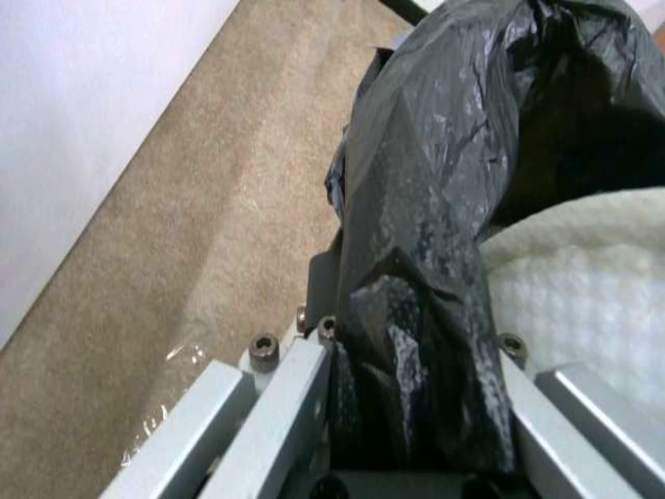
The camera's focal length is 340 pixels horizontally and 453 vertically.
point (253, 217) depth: 21.6 in
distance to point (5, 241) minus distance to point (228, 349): -5.7 in
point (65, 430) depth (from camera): 13.8 in
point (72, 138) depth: 13.7 in
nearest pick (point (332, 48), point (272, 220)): Point (272, 220)
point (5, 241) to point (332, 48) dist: 28.4 in
